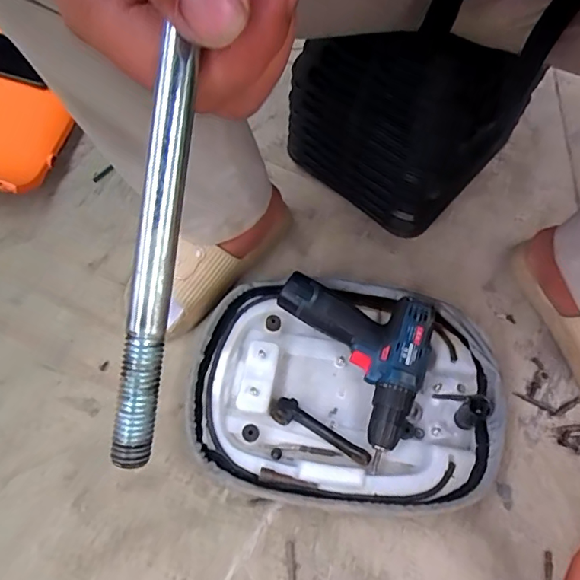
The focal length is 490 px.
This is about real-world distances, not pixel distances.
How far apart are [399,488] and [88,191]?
24.39 inches

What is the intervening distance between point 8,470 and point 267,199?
45.0 centimetres

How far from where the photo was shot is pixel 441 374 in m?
0.607

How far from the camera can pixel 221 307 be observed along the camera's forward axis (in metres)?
0.628

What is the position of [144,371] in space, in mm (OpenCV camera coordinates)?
(-43, 24, 143)

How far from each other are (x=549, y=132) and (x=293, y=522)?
748 millimetres

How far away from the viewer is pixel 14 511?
55.2 cm

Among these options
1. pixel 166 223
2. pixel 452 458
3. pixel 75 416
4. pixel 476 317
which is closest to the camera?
pixel 166 223

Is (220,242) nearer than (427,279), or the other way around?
(220,242)

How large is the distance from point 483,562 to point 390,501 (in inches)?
4.88

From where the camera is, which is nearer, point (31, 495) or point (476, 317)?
point (31, 495)

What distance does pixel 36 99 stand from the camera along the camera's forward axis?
890 millimetres

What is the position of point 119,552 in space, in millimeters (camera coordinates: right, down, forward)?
(-186, 286, 533)

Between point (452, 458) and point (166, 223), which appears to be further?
point (452, 458)

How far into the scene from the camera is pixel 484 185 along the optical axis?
30.87 inches

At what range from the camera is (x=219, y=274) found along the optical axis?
0.659 metres

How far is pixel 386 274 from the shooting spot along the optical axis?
708 mm

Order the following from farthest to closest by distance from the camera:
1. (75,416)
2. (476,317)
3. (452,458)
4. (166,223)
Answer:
(476,317) → (75,416) → (452,458) → (166,223)

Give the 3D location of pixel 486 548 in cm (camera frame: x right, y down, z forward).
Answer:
(21.4, 28.0, 53.1)

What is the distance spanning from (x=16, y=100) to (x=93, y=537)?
72.6 cm

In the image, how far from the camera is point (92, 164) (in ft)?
2.590

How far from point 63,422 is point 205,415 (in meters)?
0.179

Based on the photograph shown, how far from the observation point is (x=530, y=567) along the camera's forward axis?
52.0cm
